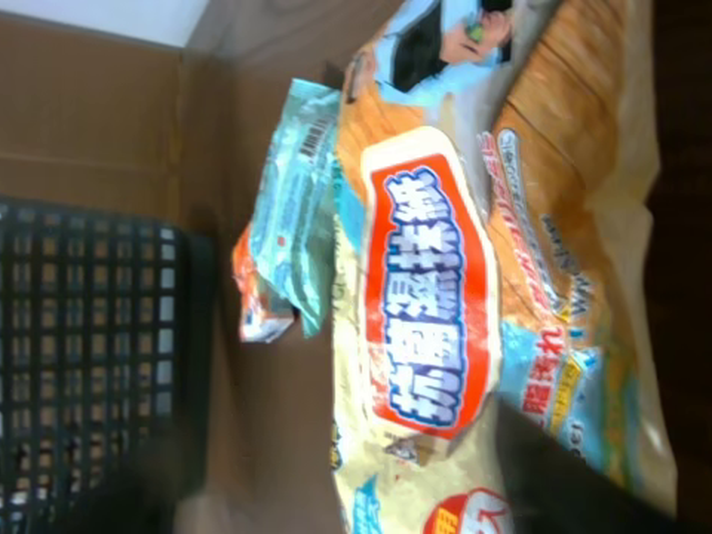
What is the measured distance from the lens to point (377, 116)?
5.55 inches

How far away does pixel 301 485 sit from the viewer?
305mm

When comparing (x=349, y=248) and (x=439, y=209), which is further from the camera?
(x=349, y=248)

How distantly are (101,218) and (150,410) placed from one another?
21.5cm

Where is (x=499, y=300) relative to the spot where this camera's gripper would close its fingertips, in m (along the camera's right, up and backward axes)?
(0.040, 0.027, -0.018)

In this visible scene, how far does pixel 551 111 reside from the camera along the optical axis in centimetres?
9.6

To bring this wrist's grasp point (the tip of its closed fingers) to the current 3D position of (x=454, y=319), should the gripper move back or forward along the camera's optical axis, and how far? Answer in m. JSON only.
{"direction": "forward", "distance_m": 0.028}

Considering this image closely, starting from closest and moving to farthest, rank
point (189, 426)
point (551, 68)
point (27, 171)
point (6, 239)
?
point (551, 68), point (6, 239), point (189, 426), point (27, 171)

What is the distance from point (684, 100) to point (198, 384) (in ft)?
1.729

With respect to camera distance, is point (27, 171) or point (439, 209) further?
point (27, 171)

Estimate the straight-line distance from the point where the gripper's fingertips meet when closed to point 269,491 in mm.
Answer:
304

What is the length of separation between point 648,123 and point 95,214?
0.516m

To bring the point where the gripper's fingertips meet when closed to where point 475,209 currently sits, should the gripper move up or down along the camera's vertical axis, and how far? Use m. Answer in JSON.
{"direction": "up", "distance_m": 0.048}

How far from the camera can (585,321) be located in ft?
0.329

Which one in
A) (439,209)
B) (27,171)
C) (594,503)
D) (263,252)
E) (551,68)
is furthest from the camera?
(27,171)

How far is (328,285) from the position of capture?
255mm

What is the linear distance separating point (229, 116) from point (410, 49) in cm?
41.5

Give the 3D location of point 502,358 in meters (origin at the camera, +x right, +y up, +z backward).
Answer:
(0.033, -0.021, -0.113)

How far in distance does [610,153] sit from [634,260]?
0.074 ft

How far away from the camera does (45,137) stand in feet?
2.493

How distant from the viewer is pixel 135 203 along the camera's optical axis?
2.741 feet

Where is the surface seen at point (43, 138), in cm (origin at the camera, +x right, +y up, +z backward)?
(-52.0, 21.4, -76.0)

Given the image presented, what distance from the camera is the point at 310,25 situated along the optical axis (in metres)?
0.304

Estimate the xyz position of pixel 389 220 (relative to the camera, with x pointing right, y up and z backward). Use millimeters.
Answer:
(10, 14, -143)

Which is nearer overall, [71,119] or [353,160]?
[353,160]

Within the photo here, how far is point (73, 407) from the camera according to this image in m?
0.469

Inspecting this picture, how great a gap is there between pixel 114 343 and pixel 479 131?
47.9 cm
